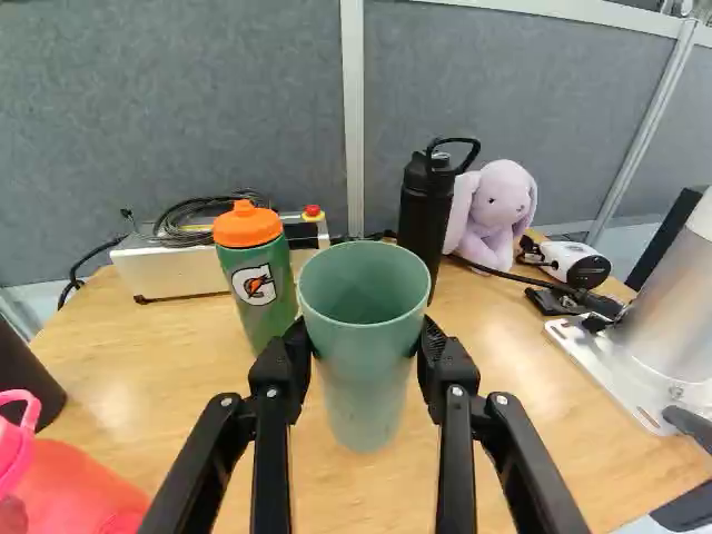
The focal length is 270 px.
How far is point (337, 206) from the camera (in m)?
0.666
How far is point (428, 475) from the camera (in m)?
0.263
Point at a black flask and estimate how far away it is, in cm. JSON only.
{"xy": [428, 177], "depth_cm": 32.6}
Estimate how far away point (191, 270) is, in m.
0.439
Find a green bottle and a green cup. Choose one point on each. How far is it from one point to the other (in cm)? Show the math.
Green bottle: at (248, 234), depth ≈ 25.7 cm
Green cup: at (362, 289), depth ≈ 20.0 cm
Gap in the image plane ≈ 12.2 cm
Depth gap = 25.7 - 20.0 = 5.7 cm
Total distance = √(gap in the image plane² + depth gap²) = √(12.2² + 5.7²) = 13.5 cm
